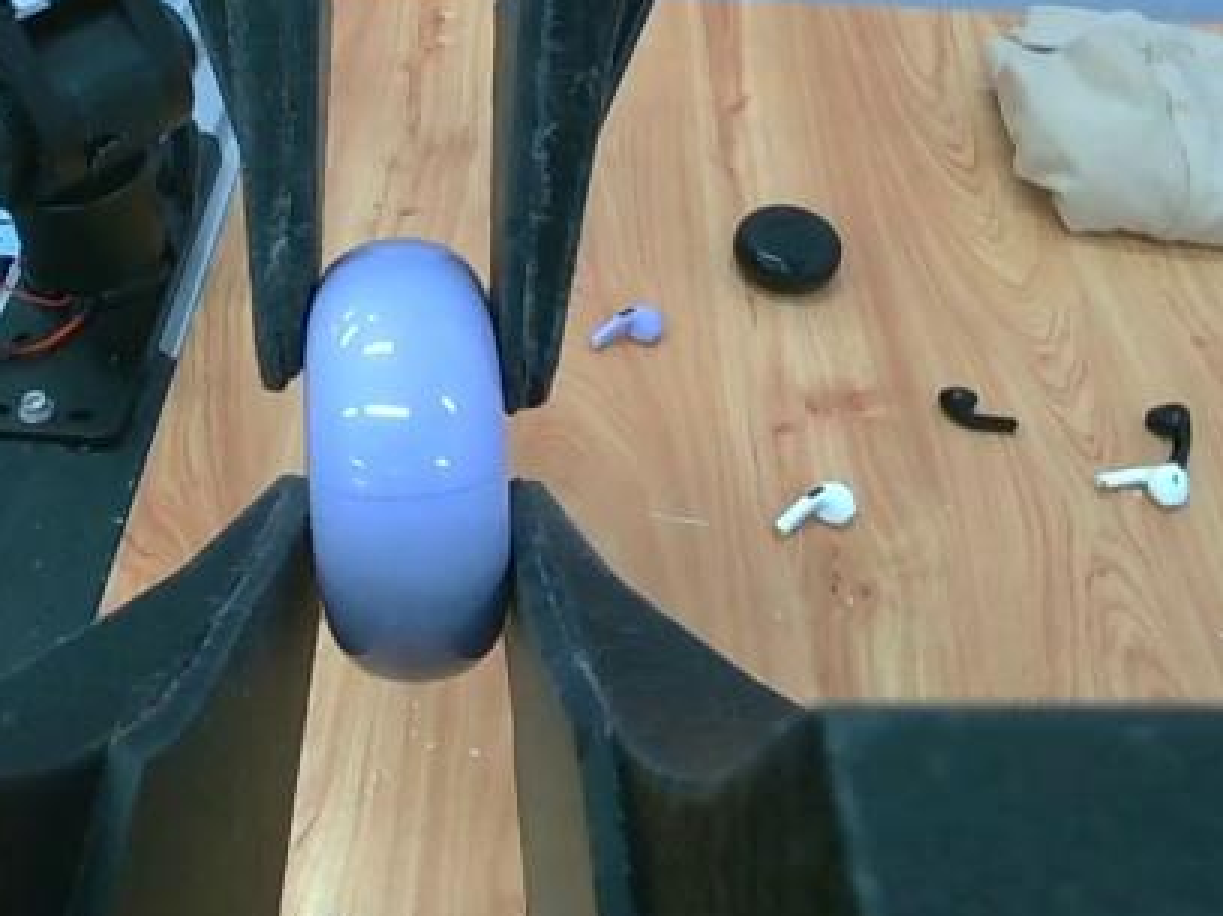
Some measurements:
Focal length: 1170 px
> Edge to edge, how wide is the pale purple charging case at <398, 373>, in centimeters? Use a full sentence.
The pale purple charging case at <398, 373> is roughly 1.9 centimeters across.
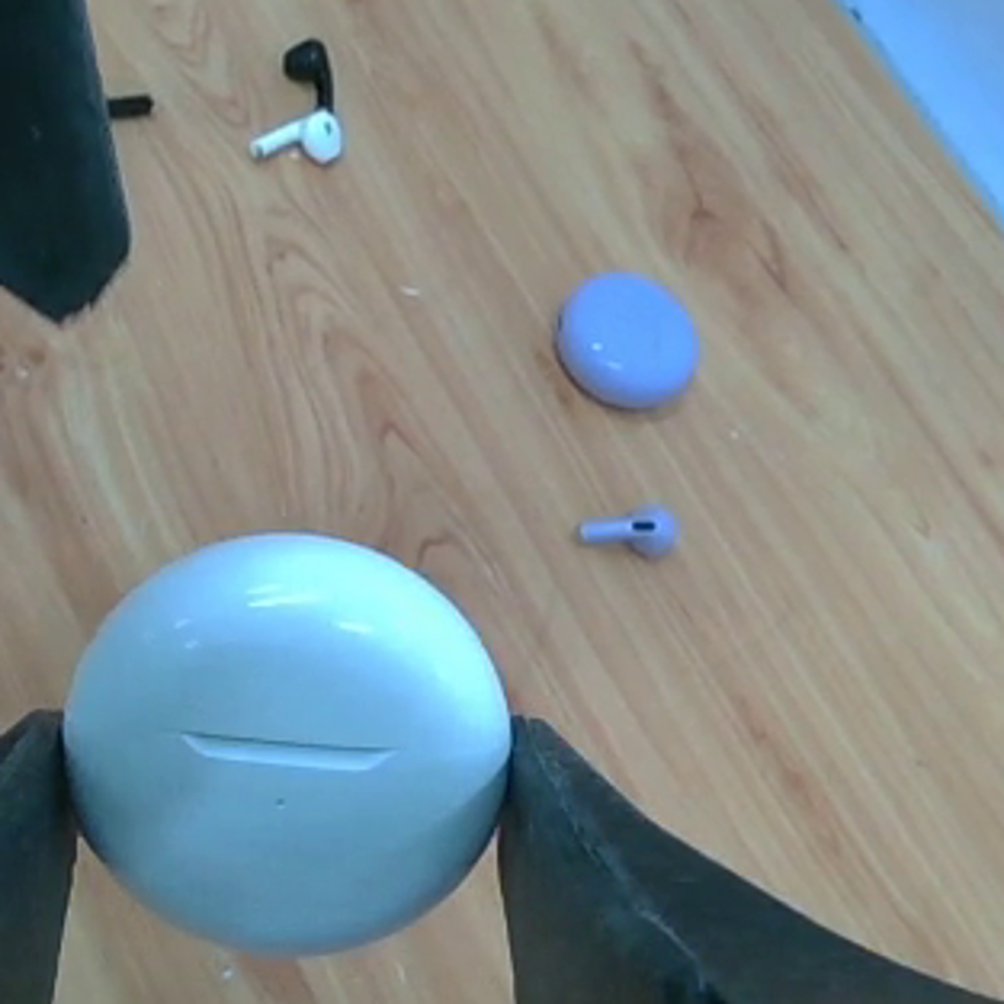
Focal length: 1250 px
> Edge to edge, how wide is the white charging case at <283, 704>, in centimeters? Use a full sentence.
The white charging case at <283, 704> is roughly 4.7 centimeters across.
